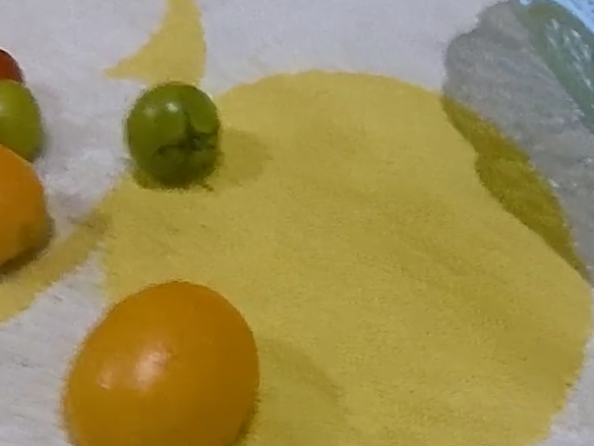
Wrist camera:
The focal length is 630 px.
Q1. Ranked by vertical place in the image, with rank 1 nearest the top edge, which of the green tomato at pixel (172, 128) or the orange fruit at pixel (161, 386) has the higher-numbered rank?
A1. The orange fruit.

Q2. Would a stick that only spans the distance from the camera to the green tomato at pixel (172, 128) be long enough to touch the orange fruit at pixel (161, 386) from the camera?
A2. Yes.

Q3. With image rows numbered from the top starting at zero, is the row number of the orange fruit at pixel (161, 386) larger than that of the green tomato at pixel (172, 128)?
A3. Yes.

